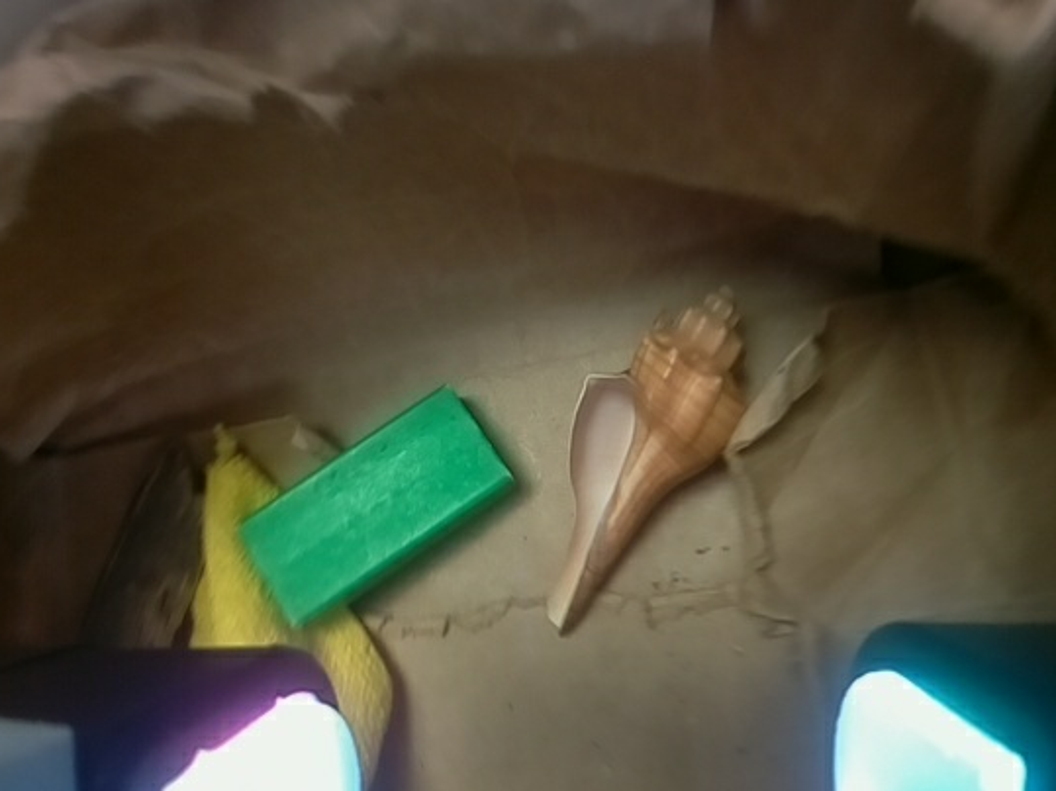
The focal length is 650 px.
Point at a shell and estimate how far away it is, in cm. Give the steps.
Location: (653, 425)
Edges: (579, 404), (673, 489)
Apparent span = √((673 − 579)² + (489 − 404)²) = 127 px
Actual span ≈ 2.8 cm
Depth = focal length × actual span ÷ apparent span = 650 × 2.8 ÷ 127 = 14.3 cm
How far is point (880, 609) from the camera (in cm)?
14.5
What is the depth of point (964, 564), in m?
0.14
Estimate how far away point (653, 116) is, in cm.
9.3
